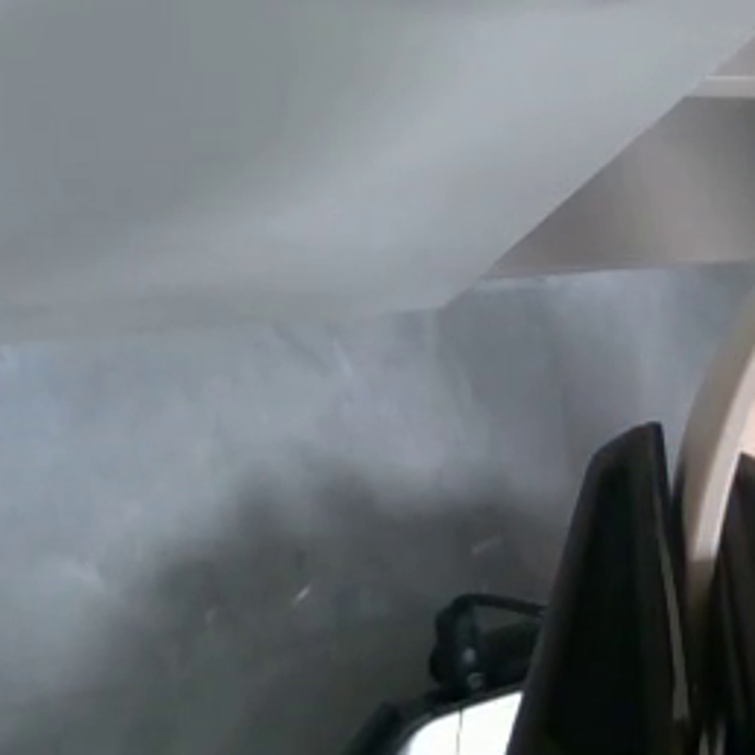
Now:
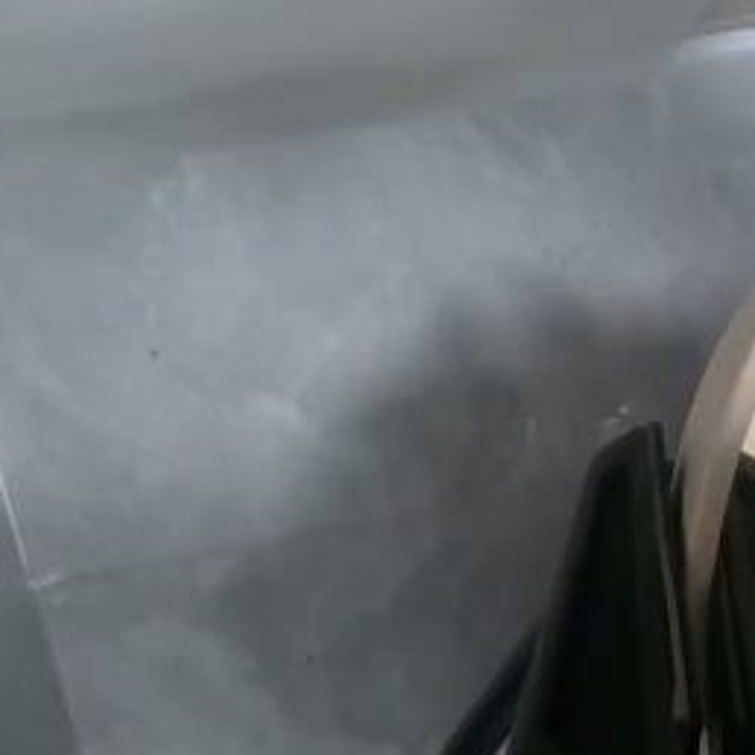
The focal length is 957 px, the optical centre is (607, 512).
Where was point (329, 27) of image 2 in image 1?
[240, 266]
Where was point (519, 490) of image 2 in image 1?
[307, 642]
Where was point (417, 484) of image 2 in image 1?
[210, 639]
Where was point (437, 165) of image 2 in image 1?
[242, 362]
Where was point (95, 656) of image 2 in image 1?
out of view
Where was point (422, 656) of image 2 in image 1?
out of view
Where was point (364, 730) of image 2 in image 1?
out of view
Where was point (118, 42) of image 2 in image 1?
[86, 267]
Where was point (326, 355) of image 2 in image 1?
[128, 522]
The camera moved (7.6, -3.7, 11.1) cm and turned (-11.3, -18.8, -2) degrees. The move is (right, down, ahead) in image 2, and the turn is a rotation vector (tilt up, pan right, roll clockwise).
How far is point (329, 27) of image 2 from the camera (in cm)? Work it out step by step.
In image 1: (240, 266)
Lens distortion: small
Without the rotation = (240, 266) rotated by (11.3, 18.8, 2) degrees = (570, 67)
Parallax in x = 570 − 329 = 241 px
Pixels from centre = 570 − 607 = -37 px
Depth = (focal length × move right − pixels from centre × move ahead) / parallax = (957 × 7.6 − (-37) × 11.1) / 241 = (7273.2 − (-410.7)) / 241 = 7683.9 / 241 = 31.9 cm
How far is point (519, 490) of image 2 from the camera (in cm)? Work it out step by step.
In image 1: (307, 642)
Lens distortion: small
Without the rotation = (307, 642) rotated by (11.3, 18.8, 2) degrees = (631, 445)
Parallax in x = 631 − 519 = 112 px
Pixels from centre = 631 − 607 = 24 px
Depth = (focal length × move right − pixels from centre × move ahead) / parallax = (957 × 7.6 − 24 × 11.1) / 112 = (7273.2 − 266.4) / 112 = 7006.8 / 112 = 62.6 cm
